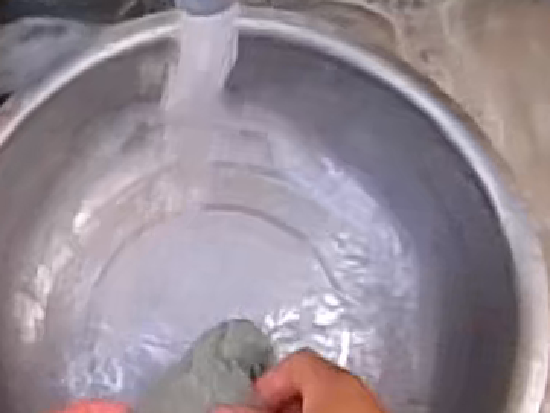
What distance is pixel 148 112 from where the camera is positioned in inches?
30.32

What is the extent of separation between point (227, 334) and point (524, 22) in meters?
0.417

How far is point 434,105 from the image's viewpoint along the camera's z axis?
681 millimetres

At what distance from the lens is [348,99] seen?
77.6 cm

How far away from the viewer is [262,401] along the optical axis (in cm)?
54.0

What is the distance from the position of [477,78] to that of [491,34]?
36 millimetres

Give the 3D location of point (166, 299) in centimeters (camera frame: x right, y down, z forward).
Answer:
(-7.9, 6.7, 77.5)

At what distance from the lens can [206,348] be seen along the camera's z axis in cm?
55.6

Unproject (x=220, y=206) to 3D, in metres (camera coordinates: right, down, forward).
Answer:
(-0.040, 0.000, 0.783)

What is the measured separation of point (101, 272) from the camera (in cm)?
76.7

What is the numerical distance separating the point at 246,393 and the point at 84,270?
26.0cm

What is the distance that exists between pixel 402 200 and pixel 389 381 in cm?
12.7

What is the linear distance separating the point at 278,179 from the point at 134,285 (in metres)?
0.128

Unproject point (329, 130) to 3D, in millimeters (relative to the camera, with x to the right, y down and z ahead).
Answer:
(37, -53, 781)

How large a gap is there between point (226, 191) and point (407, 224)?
12.9cm

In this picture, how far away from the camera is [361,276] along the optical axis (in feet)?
2.554

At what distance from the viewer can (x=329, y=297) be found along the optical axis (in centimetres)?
77.7

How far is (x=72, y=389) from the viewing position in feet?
2.466
